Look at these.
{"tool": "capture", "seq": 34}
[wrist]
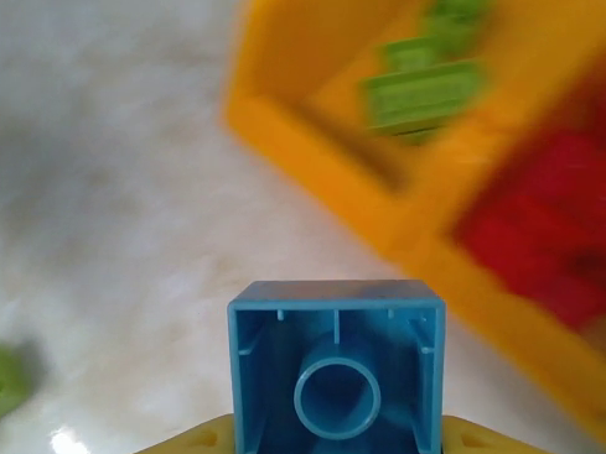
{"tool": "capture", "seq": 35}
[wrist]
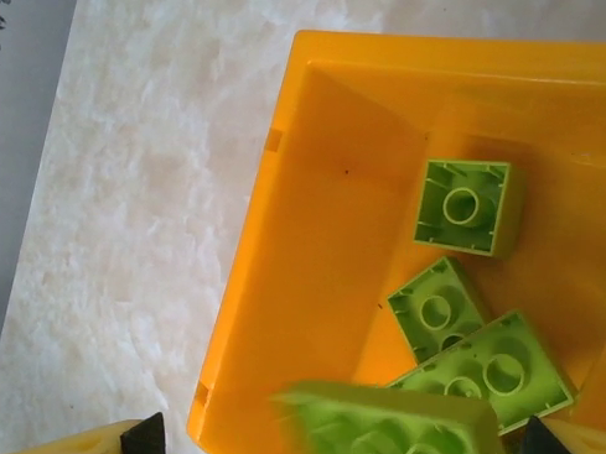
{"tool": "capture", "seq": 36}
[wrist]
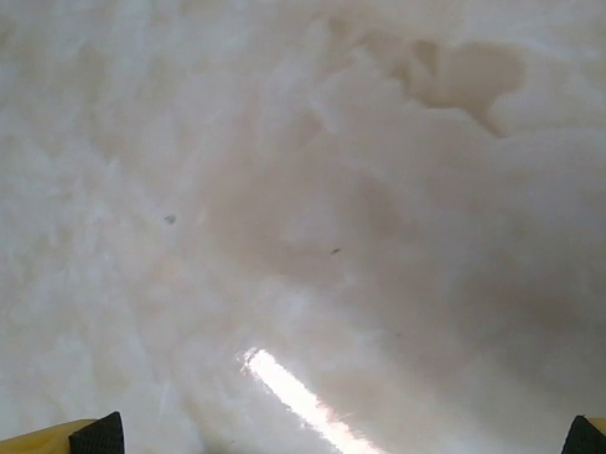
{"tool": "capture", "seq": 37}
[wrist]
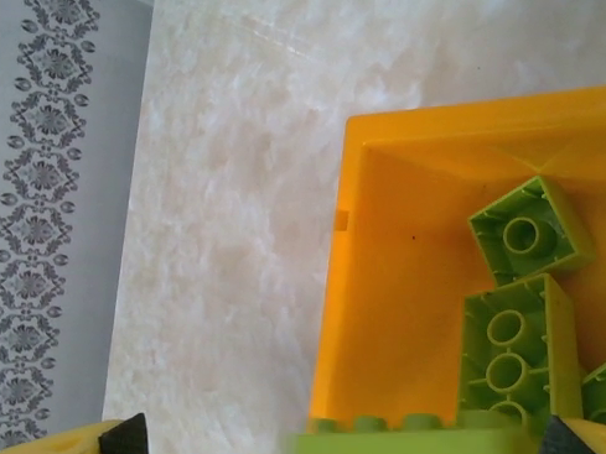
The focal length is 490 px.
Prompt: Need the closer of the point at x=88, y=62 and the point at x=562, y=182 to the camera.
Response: point at x=562, y=182

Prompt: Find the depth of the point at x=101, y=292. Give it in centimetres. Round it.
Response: 59

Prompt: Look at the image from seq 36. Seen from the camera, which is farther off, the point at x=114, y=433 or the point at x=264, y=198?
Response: point at x=264, y=198

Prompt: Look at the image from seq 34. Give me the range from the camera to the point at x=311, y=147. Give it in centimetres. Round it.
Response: 23

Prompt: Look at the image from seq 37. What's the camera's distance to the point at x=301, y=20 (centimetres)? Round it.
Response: 33

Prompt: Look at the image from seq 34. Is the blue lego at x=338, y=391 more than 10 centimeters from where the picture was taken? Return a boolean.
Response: false

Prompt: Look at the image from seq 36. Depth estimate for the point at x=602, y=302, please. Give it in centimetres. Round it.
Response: 13

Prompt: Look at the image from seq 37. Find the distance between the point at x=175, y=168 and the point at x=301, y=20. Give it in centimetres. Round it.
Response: 19

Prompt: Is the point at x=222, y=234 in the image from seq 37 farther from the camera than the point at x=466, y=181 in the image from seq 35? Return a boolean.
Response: true

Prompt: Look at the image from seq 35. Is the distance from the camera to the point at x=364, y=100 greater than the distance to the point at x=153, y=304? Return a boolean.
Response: false

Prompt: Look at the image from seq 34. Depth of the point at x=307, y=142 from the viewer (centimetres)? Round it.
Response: 23

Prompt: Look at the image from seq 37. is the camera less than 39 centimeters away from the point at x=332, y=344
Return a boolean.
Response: true

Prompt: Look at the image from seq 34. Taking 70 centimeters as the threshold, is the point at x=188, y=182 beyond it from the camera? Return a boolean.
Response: false

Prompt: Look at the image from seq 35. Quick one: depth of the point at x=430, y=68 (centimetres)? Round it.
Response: 12

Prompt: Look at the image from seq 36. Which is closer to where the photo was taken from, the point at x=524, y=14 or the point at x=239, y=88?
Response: point at x=524, y=14

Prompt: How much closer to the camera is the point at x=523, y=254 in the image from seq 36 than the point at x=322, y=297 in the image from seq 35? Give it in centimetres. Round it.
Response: 4

